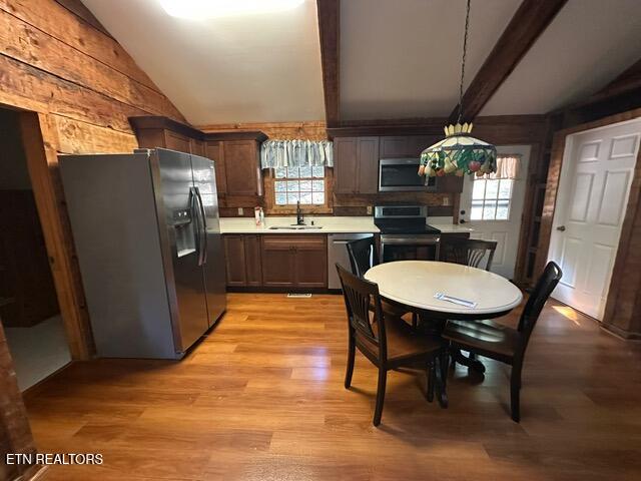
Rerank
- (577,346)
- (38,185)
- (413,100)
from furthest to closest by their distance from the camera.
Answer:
1. (413,100)
2. (577,346)
3. (38,185)

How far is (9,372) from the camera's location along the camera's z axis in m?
1.30

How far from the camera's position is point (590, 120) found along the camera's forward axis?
3264 mm

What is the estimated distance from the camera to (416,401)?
1.82 m

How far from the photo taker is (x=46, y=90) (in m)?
1.96

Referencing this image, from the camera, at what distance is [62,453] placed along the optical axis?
1491 millimetres

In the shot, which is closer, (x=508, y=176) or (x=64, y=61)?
(x=64, y=61)

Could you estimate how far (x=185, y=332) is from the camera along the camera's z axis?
90.3 inches

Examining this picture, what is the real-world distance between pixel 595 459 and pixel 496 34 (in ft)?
10.5

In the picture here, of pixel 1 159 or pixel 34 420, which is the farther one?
pixel 1 159

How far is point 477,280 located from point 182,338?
2395 mm

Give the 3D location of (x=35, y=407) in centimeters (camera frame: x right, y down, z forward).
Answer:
(-192, 113, 180)

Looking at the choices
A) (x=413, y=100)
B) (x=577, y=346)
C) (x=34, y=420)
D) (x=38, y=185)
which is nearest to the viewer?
(x=34, y=420)

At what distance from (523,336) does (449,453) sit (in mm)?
782

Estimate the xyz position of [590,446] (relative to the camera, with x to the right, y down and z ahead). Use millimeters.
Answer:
(1517, 1157, 1500)

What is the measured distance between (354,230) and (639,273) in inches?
105

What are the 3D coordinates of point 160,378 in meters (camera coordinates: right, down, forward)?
(-1.24, 1.07, 2.07)

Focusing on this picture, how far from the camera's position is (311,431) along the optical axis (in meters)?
1.61

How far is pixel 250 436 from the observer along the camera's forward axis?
5.21 feet

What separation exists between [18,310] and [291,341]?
9.36 feet

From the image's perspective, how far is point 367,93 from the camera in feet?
10.4

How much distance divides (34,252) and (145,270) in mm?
1781
